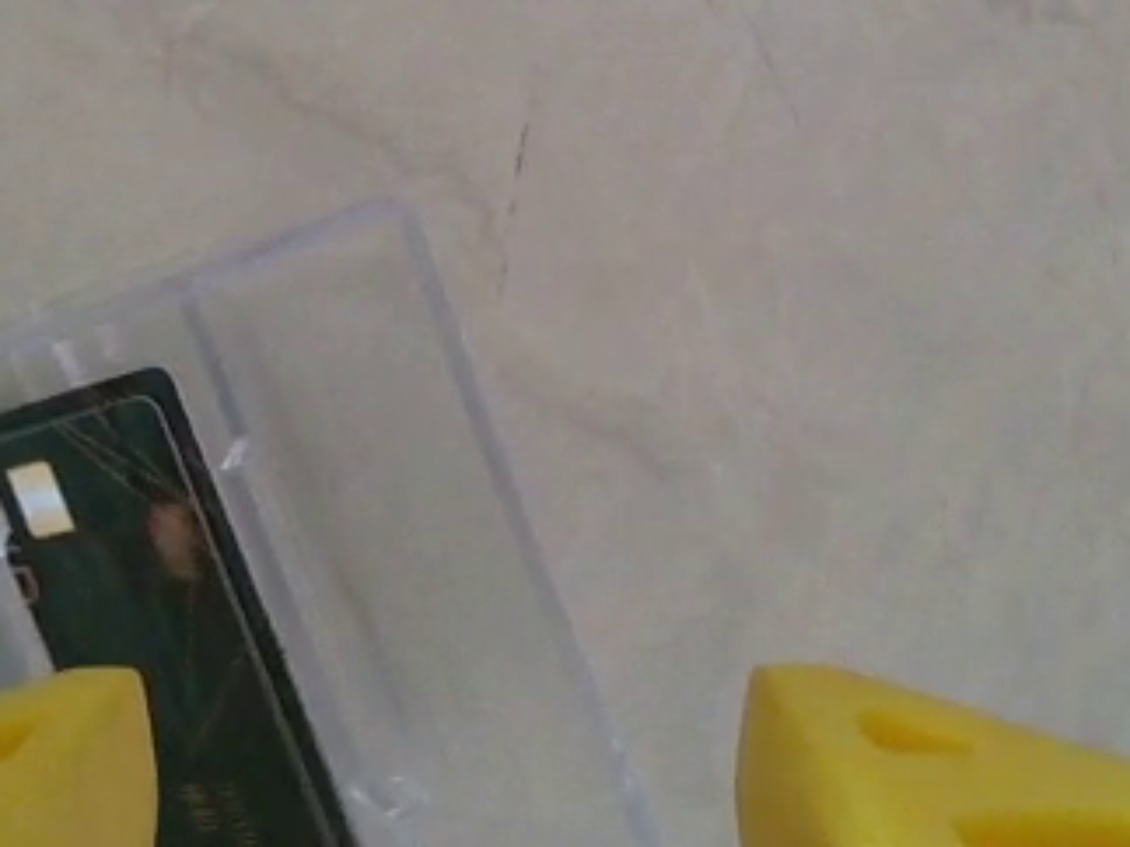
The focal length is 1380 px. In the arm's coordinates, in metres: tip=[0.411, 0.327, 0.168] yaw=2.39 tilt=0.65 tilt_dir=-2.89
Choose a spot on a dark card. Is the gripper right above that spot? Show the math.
Dark card: at (134, 575)
Spot straight below the gripper: (148, 530)
Gap right in the image ≈ -0.001 m
Gap up in the image ≈ -0.006 m
Image right, in the arm's axes = (cos(yaw), sin(yaw)) = (cos(2.39), sin(2.39)) = (-0.731, 0.683)
Image up, in the arm's axes = (-sin(yaw), cos(yaw)) = (-0.683, -0.731)
Move = gap right × image right + gap up × image up = -0.001 × (-0.731, 0.683) + (-0.006) × (-0.683, -0.731) = (0.005, 0.004) m
Target = tip + move = (0.411, 0.327) + (0.005, 0.004) = (0.416, 0.331) m
Length of the move = √(0.005² + 0.004²) = 0.006 m
Lined up (within 0.02 m)? 0.006 < 0.02, so yes
